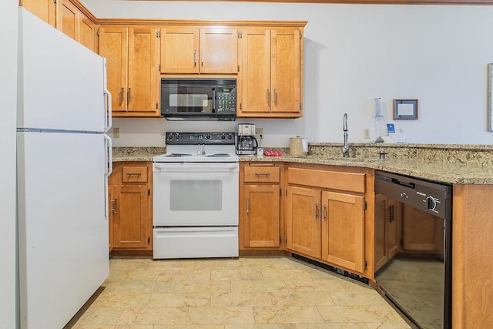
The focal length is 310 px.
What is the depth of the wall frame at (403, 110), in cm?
333.0
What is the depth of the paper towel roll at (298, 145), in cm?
318.9
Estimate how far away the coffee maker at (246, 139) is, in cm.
318.8
